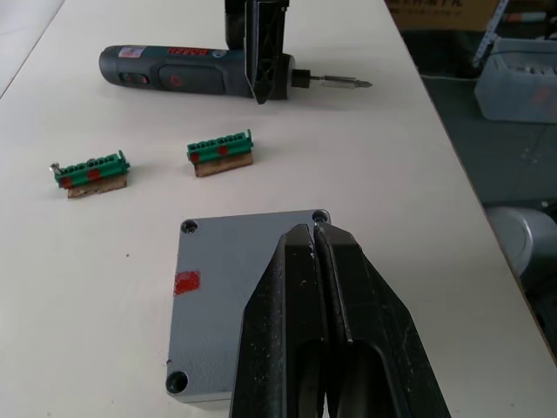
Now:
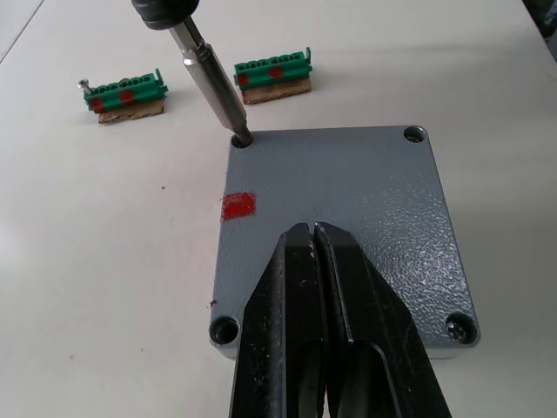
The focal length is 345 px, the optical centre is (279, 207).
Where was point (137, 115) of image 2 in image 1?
[103, 189]
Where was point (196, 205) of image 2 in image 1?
[157, 270]
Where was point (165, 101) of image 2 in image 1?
[128, 175]
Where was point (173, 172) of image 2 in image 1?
[136, 241]
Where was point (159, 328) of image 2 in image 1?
[127, 381]
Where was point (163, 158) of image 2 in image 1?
[127, 229]
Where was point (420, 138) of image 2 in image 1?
[325, 218]
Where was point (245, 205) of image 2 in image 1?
[192, 282]
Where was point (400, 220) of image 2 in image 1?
hidden
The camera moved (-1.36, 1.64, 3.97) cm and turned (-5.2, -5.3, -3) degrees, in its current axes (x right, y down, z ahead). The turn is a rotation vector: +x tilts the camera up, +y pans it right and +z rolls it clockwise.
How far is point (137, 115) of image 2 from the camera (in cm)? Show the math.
Same point in image 1: (103, 189)
Lens distortion: small
With the camera's turn undone = (103, 189) rotated by (5.2, 5.3, 3) degrees = (142, 151)
Disparity in y = 151 - 115 = 36 px
Pixels from centre = 151 - 207 = -56 px
Depth = (focal length * move down - pixels from centre * move ahead) / disparity = (345 * 1.64 - (-56) * 3.97) / 36 = (565.8 - (-222.32)) / 36 = 788.12 / 36 = 21.9 cm
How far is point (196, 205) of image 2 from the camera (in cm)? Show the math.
Same point in image 1: (157, 270)
Lens distortion: small
With the camera's turn undone = (157, 270) rotated by (5.2, 5.3, 3) degrees = (191, 231)
Disparity in y = 231 - 205 = 26 px
Pixels from centre = 231 - 207 = 24 px
Depth = (focal length * move down - pixels from centre * move ahead) / disparity = (345 * 1.64 - 24 * 3.97) / 26 = (565.8 - 95.28) / 26 = 470.52 / 26 = 18.1 cm
